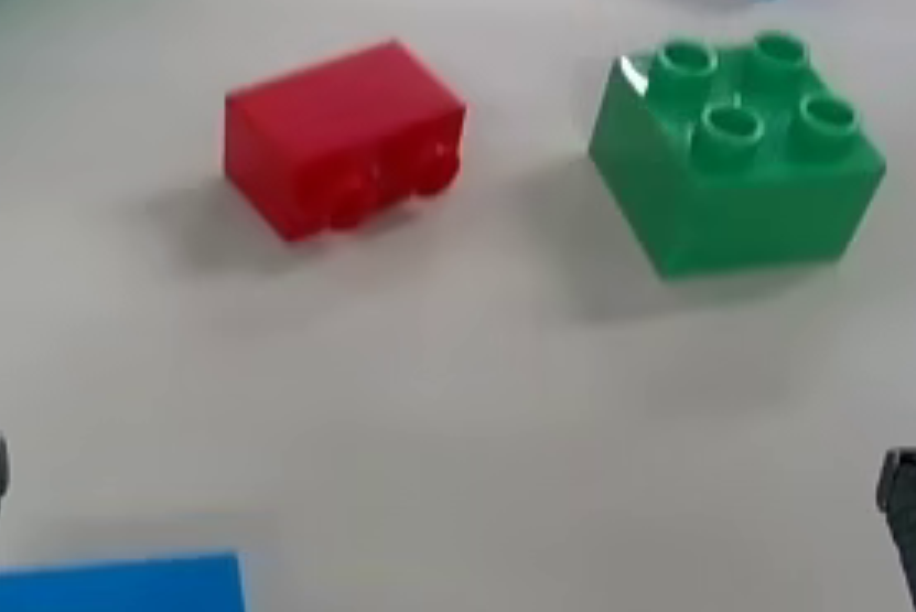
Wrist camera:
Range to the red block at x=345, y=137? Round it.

0.19 meters

